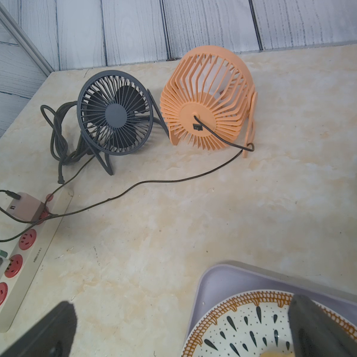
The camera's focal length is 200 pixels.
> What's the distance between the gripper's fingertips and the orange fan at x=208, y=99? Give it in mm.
273 mm
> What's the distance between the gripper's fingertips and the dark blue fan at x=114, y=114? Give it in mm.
327 mm
